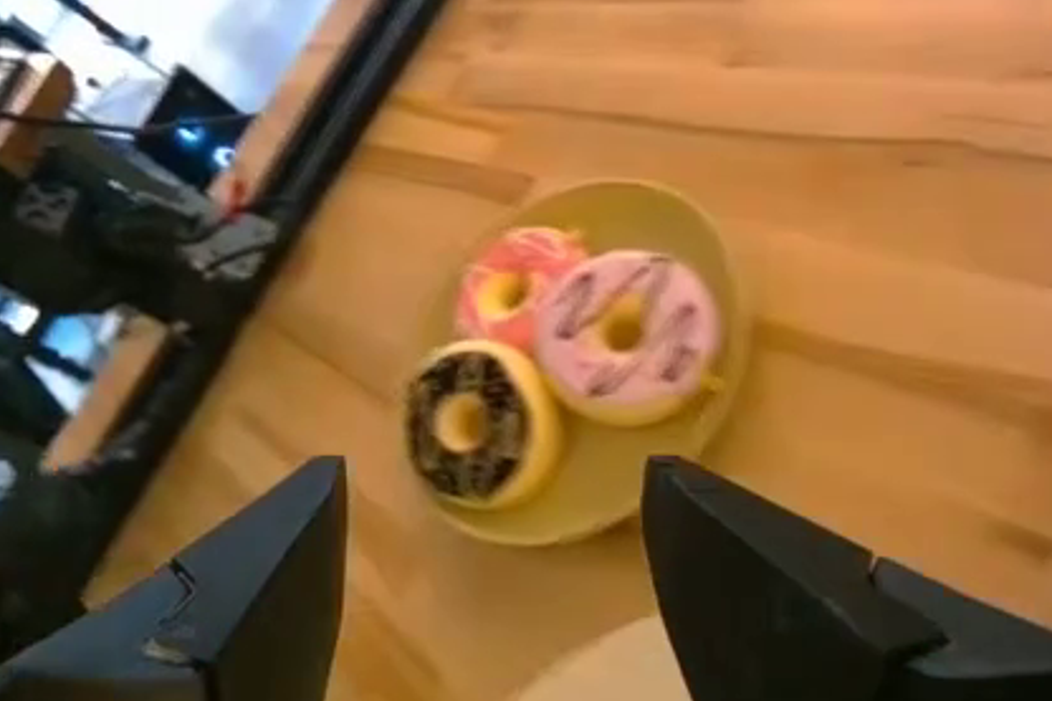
- is the yellow mini donut at <479, 406> too wide for a gripper opening of 0.1 metres? Answer yes or no.
- no
- Is the pink donut at <625, 337> less than 0.044 metres in width? Answer yes or no.
- no
- What 3D move in camera directions (left/right, up/down, forward/back) takes the beige plate at <625, 213> to the position of the orange mini donut at <507, 279>?
- left: 0.059 metres, then down: 0.031 metres, then forward: 0.024 metres
- In this photo, which way must the beige plate at <625, 213> travel vertically to reach the yellow mini donut at <479, 406>: up or down?
- down
- In the camera image, is the pink donut at <625, 337> up or down from the beige plate at <625, 213>?
- down
